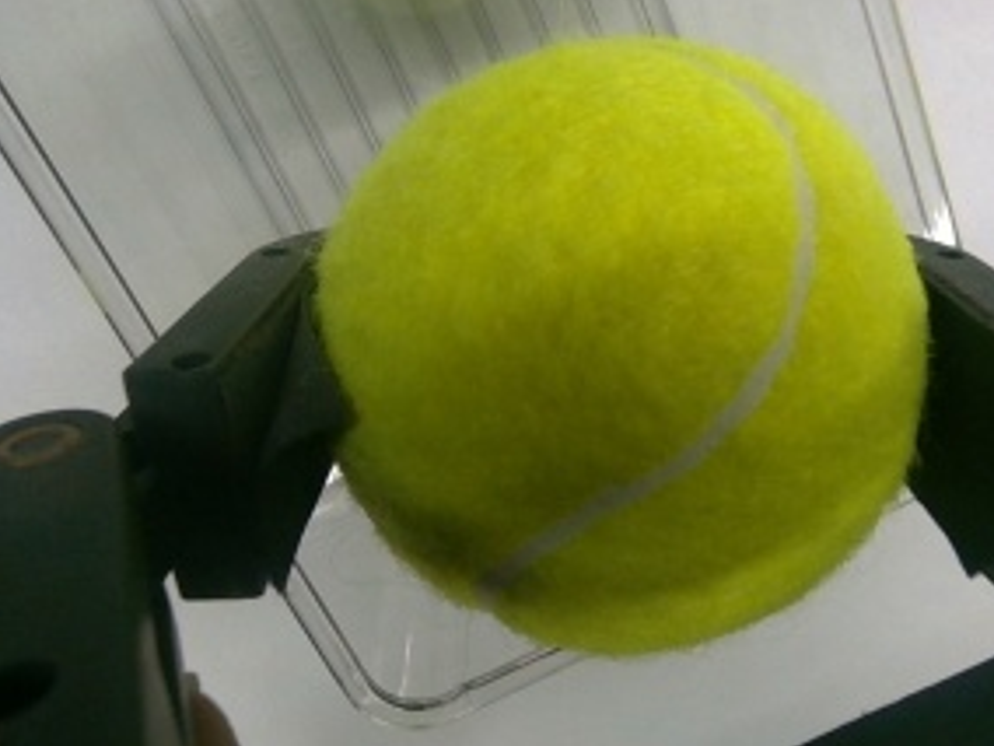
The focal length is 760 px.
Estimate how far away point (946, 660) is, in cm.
21.4
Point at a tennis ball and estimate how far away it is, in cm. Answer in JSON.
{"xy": [624, 302], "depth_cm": 6.7}
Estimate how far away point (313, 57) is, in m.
0.148
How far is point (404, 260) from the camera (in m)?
0.076
